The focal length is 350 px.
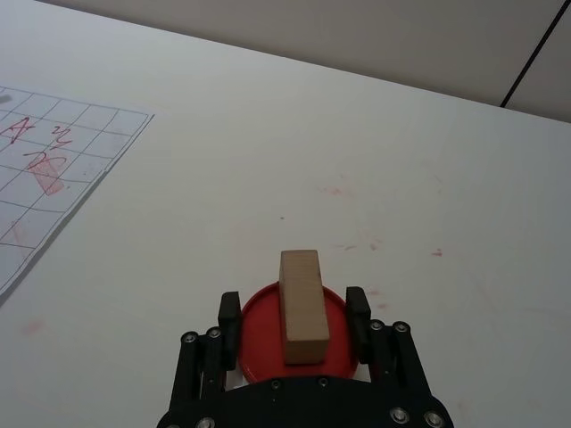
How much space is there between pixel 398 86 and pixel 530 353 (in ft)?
0.91

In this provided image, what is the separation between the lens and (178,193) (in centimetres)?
25.1

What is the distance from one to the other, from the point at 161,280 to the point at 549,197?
30.7cm

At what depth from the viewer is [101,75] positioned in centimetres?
33.5

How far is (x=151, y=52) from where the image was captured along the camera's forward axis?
37.2cm

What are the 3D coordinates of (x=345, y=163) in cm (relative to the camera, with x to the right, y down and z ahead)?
(5.1, -4.2, 29.3)

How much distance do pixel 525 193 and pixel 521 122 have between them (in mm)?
106

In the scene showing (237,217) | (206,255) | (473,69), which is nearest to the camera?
(206,255)

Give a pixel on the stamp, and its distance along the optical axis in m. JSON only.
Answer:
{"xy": [302, 308], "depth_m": 0.154}

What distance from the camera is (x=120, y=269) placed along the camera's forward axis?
0.21 meters

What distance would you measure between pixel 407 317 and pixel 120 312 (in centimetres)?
16.1

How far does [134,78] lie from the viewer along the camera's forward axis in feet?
1.11

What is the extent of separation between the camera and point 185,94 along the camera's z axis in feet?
1.09

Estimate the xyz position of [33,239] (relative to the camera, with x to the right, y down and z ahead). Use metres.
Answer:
(-0.153, 0.015, 0.213)

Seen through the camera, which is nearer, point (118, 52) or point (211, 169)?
point (211, 169)

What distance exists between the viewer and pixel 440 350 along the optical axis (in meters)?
0.19

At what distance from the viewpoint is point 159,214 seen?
0.775 ft

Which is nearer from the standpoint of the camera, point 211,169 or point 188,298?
point 188,298
